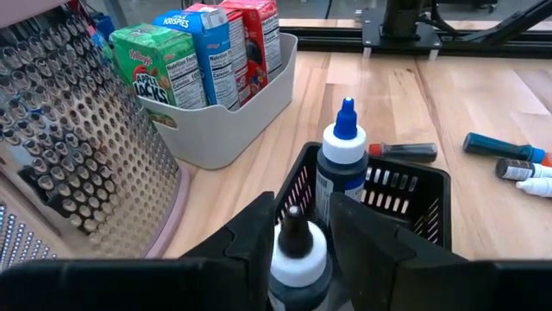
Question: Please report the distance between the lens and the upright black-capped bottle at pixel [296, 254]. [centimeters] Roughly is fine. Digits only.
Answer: 12

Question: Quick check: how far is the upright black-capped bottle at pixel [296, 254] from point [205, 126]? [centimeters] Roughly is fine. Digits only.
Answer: 17

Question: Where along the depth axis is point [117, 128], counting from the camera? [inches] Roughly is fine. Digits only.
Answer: 8

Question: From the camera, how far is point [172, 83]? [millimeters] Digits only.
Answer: 254

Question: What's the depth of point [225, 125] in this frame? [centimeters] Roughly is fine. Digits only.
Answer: 27

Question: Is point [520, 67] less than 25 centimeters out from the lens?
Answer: no

